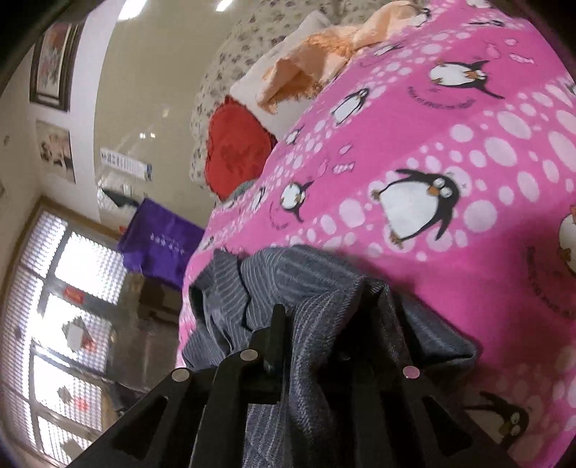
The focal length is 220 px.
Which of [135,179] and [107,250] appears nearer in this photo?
[135,179]

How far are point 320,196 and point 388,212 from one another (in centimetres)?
7.3

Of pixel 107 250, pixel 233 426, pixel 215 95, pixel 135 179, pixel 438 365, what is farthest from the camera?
pixel 107 250

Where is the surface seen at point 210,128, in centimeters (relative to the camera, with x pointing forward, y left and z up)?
(69.1, 29.5, 46.6)

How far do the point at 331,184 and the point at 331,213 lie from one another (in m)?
0.029

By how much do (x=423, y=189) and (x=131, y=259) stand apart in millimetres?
852

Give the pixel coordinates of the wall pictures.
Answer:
(54,61)

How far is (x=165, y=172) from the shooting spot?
1.378 m

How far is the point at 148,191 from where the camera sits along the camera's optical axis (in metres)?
1.561

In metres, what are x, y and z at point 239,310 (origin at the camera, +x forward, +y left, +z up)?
(0.220, 0.052, -0.059)

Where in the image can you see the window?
[54, 306]

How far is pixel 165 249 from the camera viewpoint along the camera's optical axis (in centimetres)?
70.2

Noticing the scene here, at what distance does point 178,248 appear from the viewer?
71.8 cm

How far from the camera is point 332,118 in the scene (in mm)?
207

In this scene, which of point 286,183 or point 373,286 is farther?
point 286,183

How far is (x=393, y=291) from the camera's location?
0.341 feet

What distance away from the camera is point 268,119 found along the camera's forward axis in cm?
56.8

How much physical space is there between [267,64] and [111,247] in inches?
107.68

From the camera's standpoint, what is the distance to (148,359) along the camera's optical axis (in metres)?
1.981
